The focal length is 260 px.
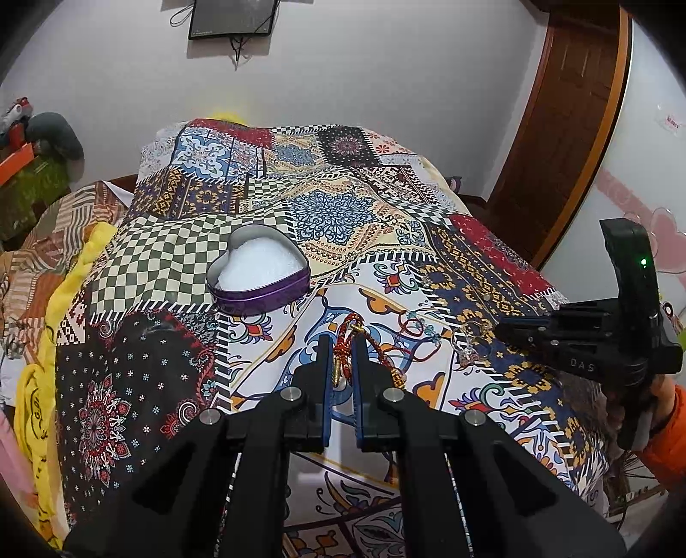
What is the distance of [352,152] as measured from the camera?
2.261ft

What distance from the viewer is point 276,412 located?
7.1cm

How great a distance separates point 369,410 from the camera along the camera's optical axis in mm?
76

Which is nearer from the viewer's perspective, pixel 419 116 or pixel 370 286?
pixel 370 286

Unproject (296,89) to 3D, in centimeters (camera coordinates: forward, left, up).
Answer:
(109.5, 24.3, 96.2)

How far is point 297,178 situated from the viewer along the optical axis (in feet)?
1.730

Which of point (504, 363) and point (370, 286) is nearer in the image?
point (504, 363)

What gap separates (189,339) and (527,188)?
215.3cm

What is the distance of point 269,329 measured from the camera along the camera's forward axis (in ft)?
0.752

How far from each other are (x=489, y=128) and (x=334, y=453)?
7.236 feet

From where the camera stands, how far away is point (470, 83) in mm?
1256

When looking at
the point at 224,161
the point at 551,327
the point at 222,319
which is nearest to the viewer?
the point at 551,327

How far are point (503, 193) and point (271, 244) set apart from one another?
84.79 inches

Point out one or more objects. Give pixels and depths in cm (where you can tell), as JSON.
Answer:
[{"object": "bed", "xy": [142, 266], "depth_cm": 23.4}, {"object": "heart-shaped purple tin", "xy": [260, 271], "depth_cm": 24.8}, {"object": "red braided cord bracelet", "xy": [343, 344]}]

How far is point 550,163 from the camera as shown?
129.8cm

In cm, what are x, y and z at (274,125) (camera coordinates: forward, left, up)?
(120.6, 37.0, 80.3)

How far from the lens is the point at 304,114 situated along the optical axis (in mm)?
1213

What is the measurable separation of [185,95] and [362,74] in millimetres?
934
